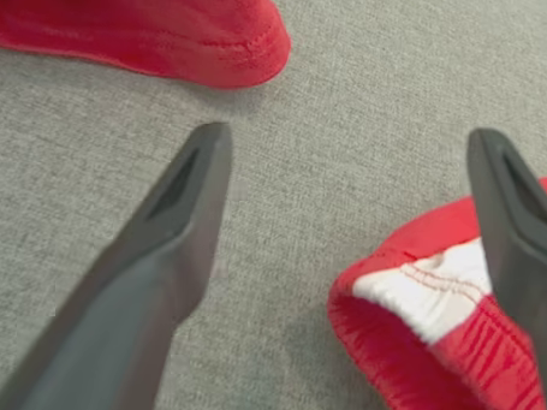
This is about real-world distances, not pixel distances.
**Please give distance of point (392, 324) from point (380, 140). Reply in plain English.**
roughly 75 mm

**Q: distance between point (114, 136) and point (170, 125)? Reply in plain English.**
It's about 17 mm.

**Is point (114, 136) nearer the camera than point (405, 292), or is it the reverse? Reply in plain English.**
Point (405, 292) is nearer the lens.

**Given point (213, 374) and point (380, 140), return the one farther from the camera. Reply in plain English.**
That's point (380, 140).

